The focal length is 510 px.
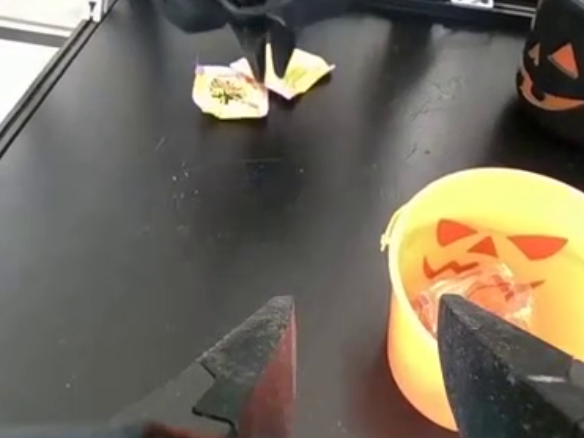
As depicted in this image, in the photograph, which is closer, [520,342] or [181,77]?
[520,342]

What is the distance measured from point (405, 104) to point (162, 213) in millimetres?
262

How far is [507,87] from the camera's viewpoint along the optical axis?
0.54m

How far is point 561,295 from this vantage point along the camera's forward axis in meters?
0.32

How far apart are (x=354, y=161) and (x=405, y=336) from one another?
0.22 m

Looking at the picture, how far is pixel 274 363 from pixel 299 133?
42.1 centimetres

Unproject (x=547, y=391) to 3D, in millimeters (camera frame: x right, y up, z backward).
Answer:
(33, -22, -64)

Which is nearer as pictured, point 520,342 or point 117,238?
point 520,342

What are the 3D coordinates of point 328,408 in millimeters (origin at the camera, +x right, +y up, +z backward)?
(24, -124, -329)

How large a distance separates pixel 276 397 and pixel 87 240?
14.25 inches

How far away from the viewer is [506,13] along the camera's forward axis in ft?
1.94

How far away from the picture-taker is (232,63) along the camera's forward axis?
0.54 metres

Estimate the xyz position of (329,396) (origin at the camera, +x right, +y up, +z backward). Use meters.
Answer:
(0.025, -0.118, -0.334)

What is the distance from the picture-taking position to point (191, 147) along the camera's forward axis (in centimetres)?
47.2

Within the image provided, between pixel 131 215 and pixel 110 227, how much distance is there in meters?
0.02

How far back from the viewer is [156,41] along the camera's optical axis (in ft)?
1.87

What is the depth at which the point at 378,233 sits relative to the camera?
416 mm

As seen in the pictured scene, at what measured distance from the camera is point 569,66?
418mm

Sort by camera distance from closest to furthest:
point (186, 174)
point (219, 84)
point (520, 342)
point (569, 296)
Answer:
1. point (520, 342)
2. point (569, 296)
3. point (186, 174)
4. point (219, 84)

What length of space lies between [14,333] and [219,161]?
8.26 inches

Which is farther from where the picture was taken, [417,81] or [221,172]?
[417,81]

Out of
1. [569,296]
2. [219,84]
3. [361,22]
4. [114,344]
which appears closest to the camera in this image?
[569,296]

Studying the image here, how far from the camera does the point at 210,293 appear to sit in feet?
1.25
